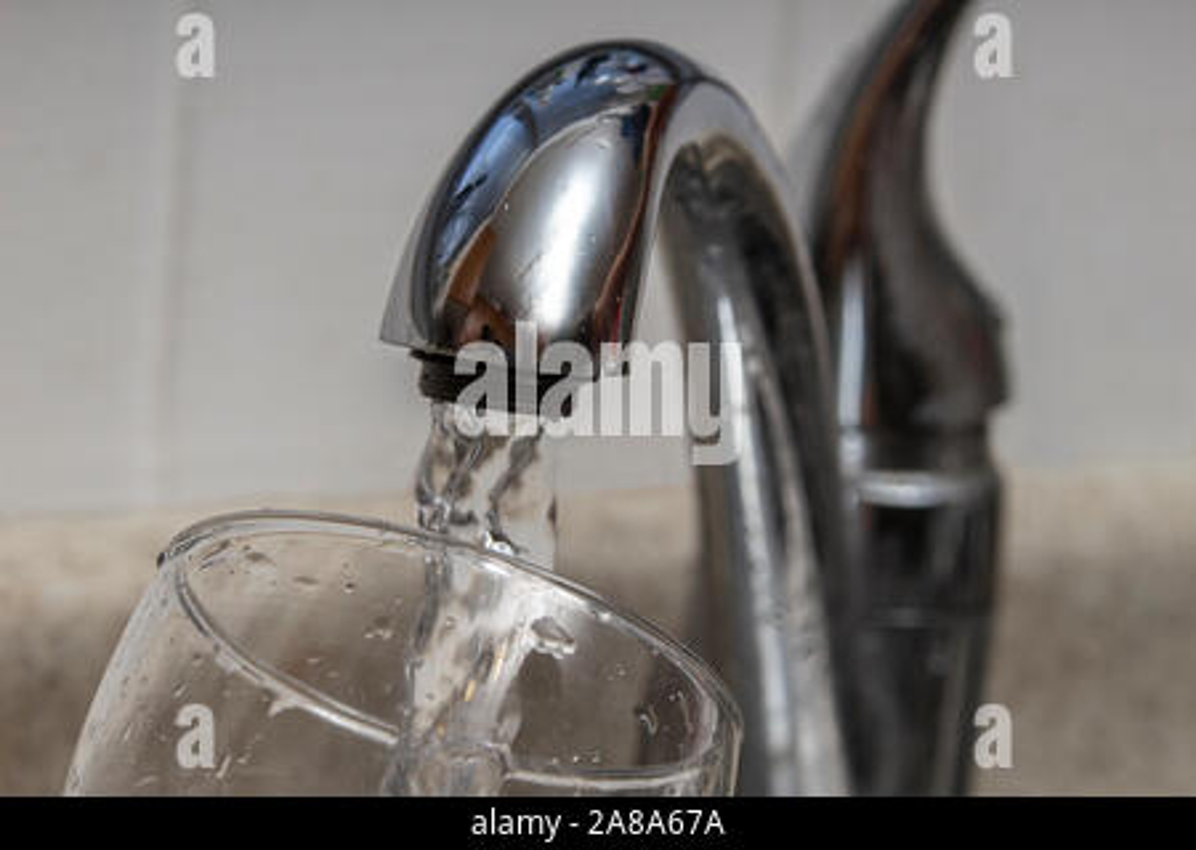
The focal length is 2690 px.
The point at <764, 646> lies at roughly 42.8 centimetres from the camera.
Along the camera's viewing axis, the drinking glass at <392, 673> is 31.9 centimetres out.
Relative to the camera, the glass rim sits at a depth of 30.0 centimetres.
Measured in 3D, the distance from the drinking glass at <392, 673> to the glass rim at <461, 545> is 2.6 centimetres.
